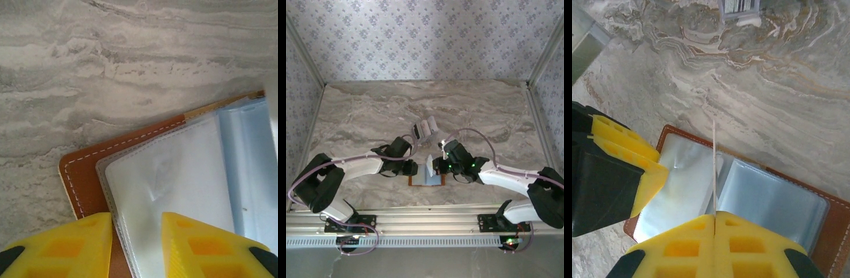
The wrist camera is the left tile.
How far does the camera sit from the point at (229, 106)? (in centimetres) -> Its depth is about 11.1 centimetres.
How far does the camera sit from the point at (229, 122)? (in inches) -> Depth: 4.1 inches.
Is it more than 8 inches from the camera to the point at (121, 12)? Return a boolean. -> False
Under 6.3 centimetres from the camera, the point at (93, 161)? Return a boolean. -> False
